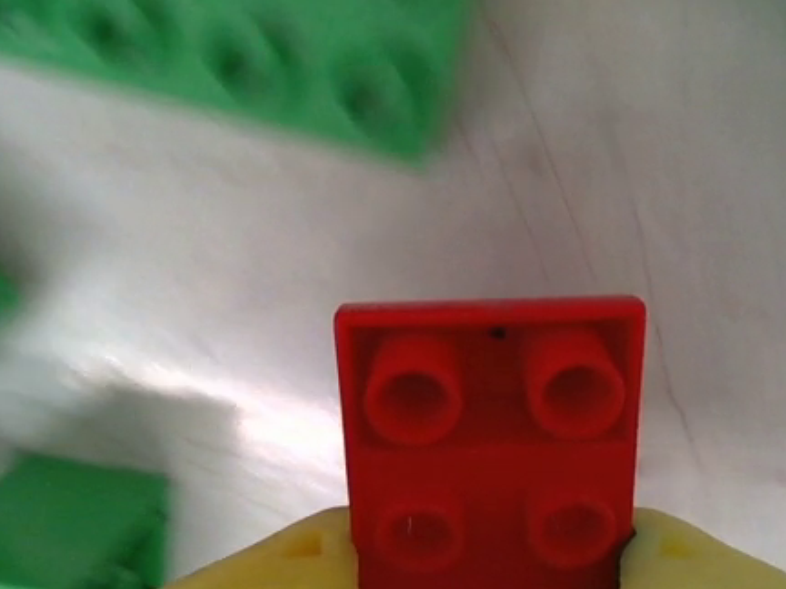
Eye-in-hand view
**Question:** In the direction the gripper is pointing, how far off is the green lego seen at (230,2)? No need to be exact. Answer in a sentence.
**Answer:** In the pointing direction, the distance still to close between the jaws and the green lego seen at (230,2) is 1 inch.

**Question:** What distance lies between the red lego seen at (490,466) and the tips of the gripper? No need to be exact. Answer in a sentence.
**Answer:** The red lego seen at (490,466) lies roughly 1 inch from the fingertips.

**Question:** Does the end effector need a leftward or rightward shift to align with the green lego seen at (230,2)? Answer in a sentence.
**Answer:** With the gripper as reference, the green lego seen at (230,2) sits to the left.

